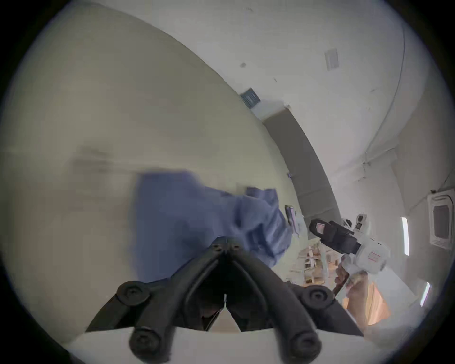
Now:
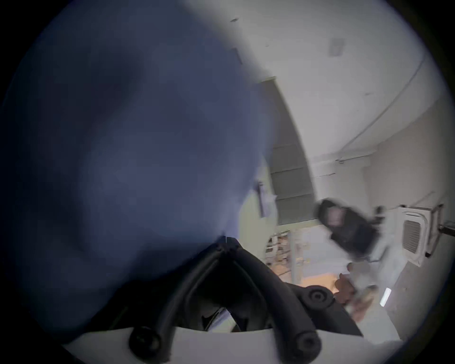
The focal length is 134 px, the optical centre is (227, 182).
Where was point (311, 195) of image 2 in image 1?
[334, 208]
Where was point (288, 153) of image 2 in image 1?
[310, 177]
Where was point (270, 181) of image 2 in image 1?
[298, 203]
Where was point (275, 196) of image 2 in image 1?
[303, 216]
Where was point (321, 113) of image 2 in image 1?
[336, 125]
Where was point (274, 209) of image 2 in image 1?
[304, 227]
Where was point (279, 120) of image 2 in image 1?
[299, 150]
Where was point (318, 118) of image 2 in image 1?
[335, 130]
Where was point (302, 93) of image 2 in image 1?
[314, 113]
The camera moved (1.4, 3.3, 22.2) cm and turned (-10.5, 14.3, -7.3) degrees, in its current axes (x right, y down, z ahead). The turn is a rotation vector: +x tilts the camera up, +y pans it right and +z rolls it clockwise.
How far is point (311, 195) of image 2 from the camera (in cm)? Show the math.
Same point in image 1: (334, 208)
Lens distortion: too large to triangulate
Depth by eye: about 71.6 cm
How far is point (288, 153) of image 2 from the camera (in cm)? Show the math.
Same point in image 1: (310, 177)
Lens distortion: too large to triangulate
Depth by eye: about 78.1 cm
